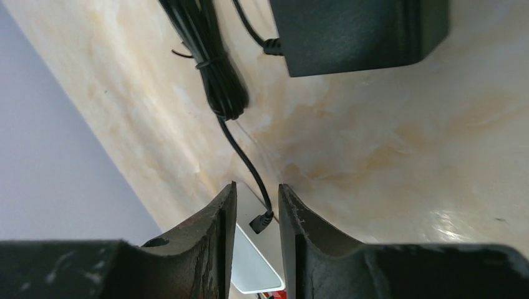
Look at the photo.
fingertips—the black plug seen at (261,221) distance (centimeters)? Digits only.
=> 2.9
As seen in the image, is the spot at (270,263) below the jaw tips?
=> yes
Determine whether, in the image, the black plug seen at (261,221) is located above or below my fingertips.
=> below
